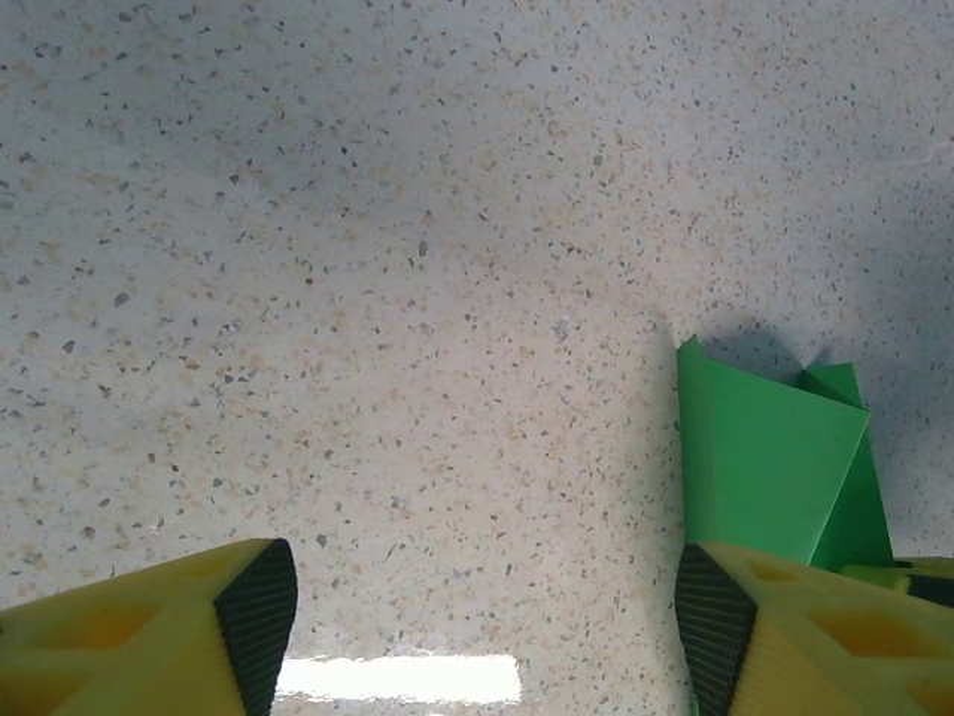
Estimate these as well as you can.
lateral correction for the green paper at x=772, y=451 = right
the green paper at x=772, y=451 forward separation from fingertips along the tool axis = 0.135 metres
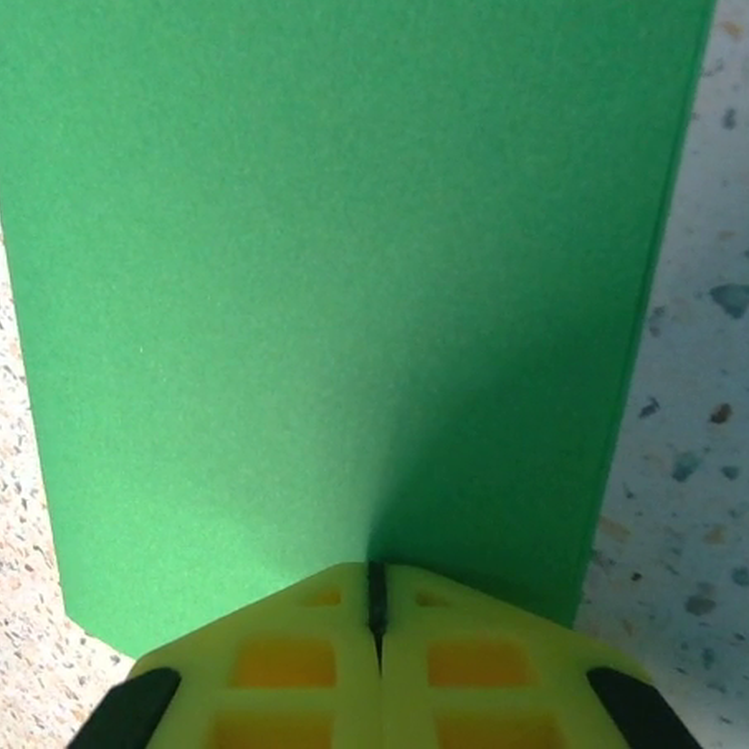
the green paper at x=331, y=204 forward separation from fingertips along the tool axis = 0.009 metres
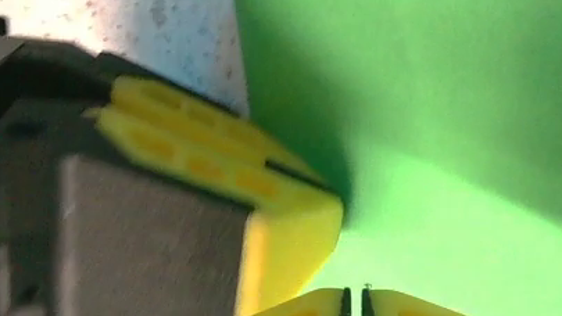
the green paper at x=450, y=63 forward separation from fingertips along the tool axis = 0.037 metres
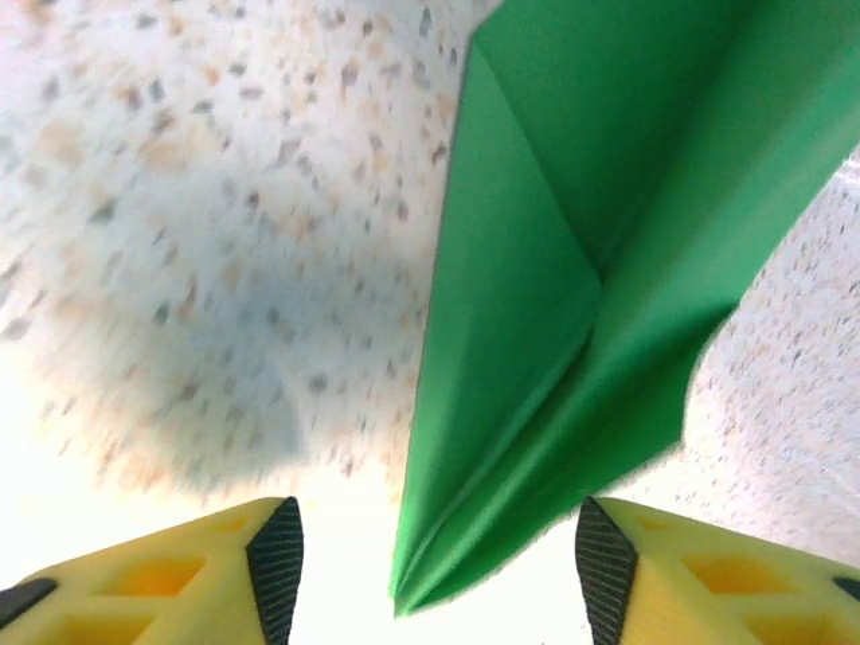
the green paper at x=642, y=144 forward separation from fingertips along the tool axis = 0.050 metres
